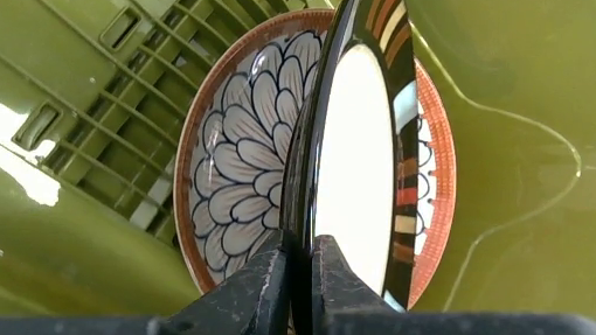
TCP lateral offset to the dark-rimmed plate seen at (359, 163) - Right by 23 millimetres
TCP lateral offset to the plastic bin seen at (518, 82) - Right by 128 millimetres
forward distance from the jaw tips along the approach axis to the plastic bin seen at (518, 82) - 153 millimetres
